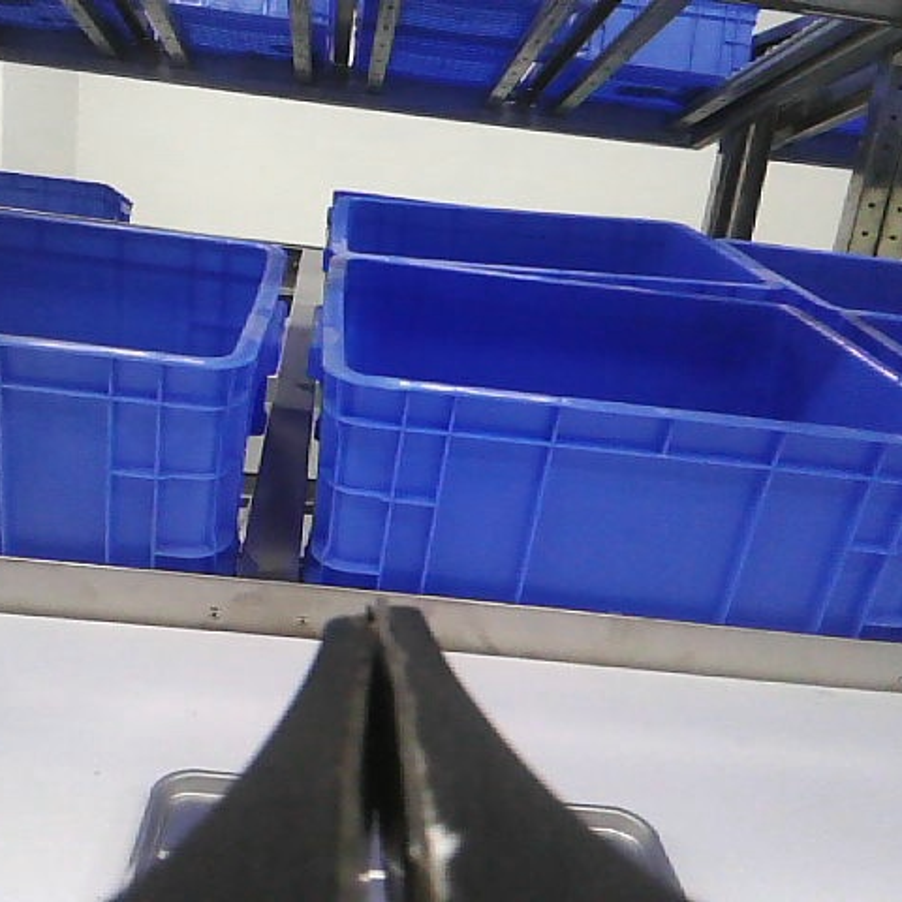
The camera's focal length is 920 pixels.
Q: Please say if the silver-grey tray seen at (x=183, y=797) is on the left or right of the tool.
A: left
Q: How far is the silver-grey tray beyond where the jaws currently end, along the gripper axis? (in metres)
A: 0.247
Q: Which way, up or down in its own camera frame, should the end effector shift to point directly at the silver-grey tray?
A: down
